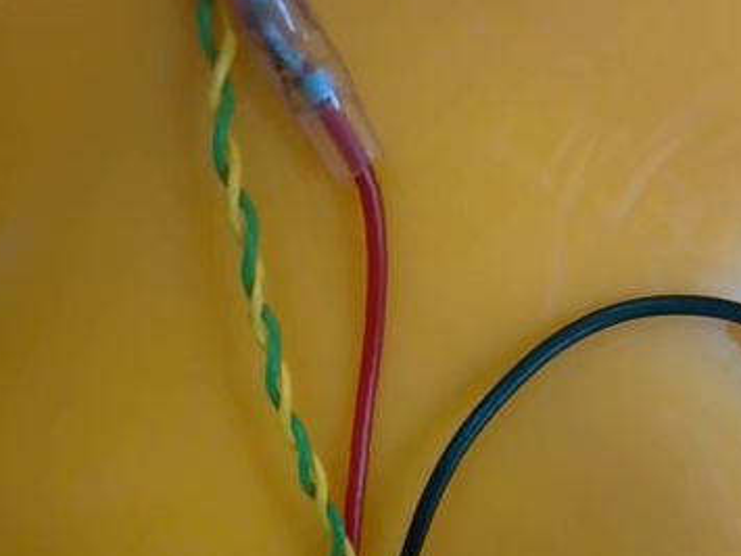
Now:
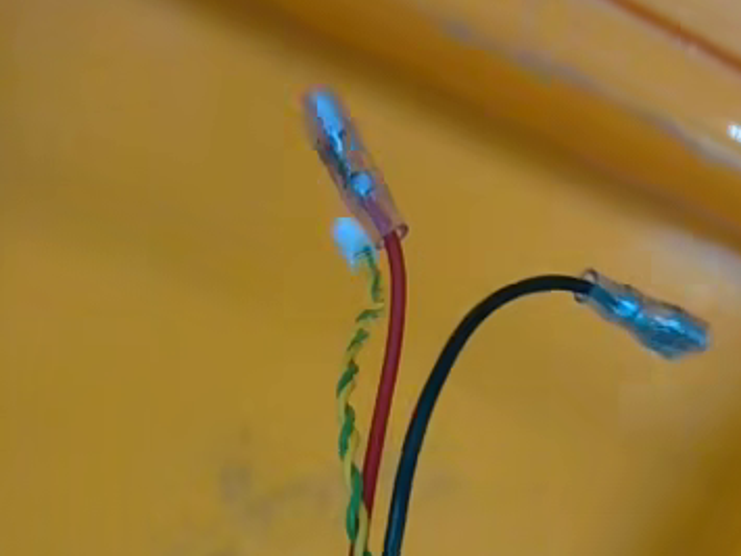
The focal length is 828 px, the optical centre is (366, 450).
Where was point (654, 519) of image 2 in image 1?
out of view
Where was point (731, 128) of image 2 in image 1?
out of view
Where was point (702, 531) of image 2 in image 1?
out of view
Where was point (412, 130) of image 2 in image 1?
out of view
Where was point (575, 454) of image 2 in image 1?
out of view
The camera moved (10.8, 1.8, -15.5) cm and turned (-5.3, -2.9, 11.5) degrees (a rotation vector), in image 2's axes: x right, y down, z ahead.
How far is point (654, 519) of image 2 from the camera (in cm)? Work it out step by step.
In image 1: out of view, so can't triangulate
Depth: about 27.2 cm
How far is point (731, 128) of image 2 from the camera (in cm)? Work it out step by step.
In image 1: out of view, so can't triangulate
Depth: about 16.7 cm
